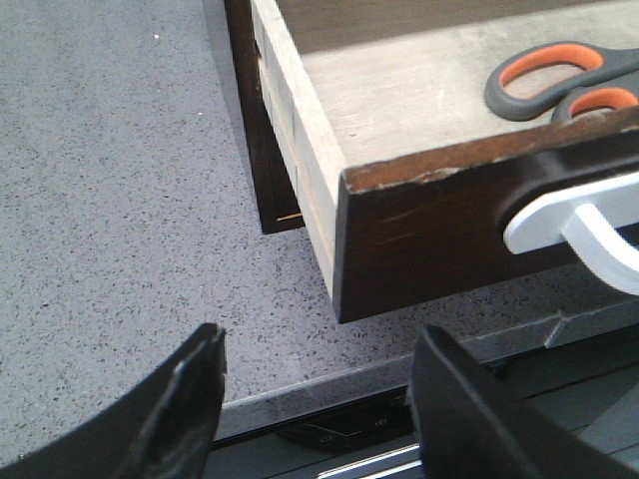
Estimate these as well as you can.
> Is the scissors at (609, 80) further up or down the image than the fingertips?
In the image, the scissors at (609, 80) appears further up.
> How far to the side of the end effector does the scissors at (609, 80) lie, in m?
Close to 0.161 m right.
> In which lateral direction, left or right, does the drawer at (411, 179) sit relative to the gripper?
Hmm, right.
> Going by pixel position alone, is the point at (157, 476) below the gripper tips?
Yes.
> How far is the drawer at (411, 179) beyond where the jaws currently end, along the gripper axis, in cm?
About 3.2 cm along the axis.
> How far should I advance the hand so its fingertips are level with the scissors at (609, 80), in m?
About 0.181 m along the axis.
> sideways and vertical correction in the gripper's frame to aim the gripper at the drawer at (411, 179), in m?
It's 0.026 m right and 0.035 m up.
